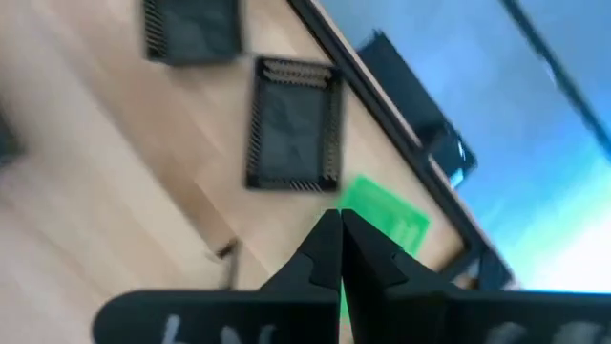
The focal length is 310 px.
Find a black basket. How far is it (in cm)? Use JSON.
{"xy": [293, 162], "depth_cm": 41.1}
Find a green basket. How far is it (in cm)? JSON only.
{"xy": [387, 211], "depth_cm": 40.1}
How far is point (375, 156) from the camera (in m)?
0.437
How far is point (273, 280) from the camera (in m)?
0.061
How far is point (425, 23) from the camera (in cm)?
136.5
